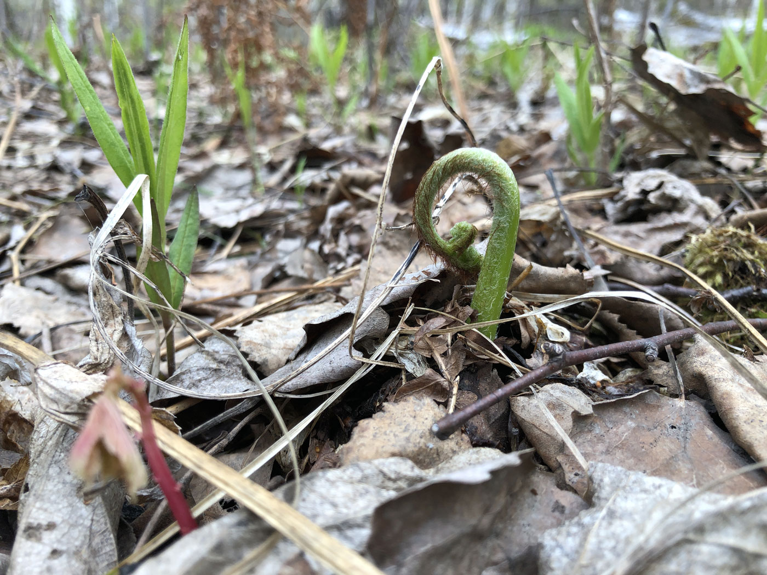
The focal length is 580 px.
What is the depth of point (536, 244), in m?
0.222
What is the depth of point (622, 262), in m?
0.211
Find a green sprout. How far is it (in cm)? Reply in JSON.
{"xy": [146, 162], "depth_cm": 16.6}
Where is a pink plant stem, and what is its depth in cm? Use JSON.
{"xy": [162, 464], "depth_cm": 11.2}
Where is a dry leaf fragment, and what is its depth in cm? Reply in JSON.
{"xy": [633, 436], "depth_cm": 14.2}
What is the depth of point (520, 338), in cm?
17.4
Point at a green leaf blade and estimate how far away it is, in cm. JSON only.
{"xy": [172, 126], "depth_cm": 16.3}
